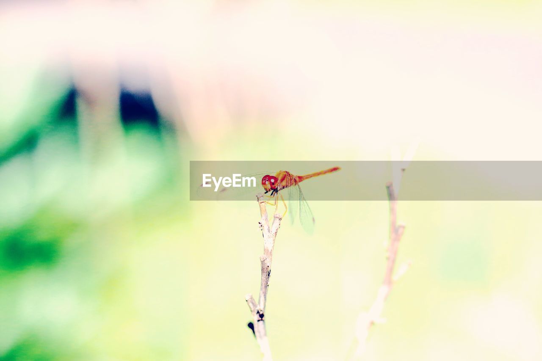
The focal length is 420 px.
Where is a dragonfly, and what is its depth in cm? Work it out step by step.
Position in the image: (292, 195)
Opposite edges: (270, 174), (313, 230)
Size in pixels = √((313 − 270)² + (230 − 174)²) = 71 px
Physical size ≈ 3.0 cm
Distance = focal length × physical size ÷ size in pixels = 420 × 3.0 ÷ 71 = 17.7 cm
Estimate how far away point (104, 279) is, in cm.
22.5
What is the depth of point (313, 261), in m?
0.227
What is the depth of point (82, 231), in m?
0.223
